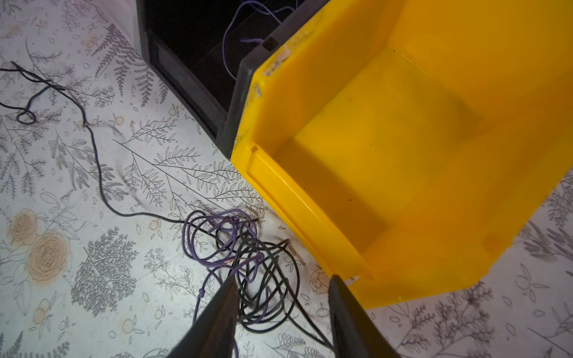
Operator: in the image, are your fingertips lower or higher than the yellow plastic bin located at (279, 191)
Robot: lower
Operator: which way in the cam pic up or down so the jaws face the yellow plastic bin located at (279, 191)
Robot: up
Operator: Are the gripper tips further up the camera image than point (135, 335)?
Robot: yes
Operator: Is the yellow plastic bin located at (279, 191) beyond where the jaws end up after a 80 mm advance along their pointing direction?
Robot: no
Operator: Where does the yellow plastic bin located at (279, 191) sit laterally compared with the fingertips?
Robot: 3 mm to the left
